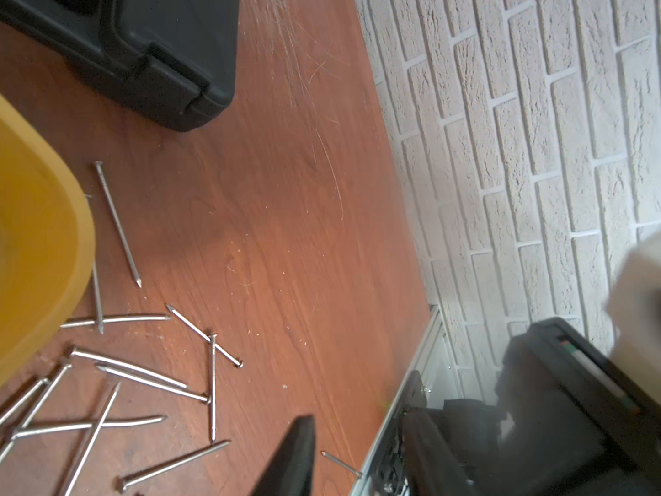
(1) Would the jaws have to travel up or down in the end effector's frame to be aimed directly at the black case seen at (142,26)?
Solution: up
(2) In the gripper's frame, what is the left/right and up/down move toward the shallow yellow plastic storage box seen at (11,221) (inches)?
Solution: left by 6.3, up by 1.4
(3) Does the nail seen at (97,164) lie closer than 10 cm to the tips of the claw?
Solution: Nope
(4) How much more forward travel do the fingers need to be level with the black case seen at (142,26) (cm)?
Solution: 12.8
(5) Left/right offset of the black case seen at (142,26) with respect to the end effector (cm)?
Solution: left by 11.3
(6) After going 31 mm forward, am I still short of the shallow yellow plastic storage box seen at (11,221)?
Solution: Yep
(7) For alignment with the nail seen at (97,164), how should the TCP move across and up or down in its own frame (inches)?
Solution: left by 6.3, up by 1.9
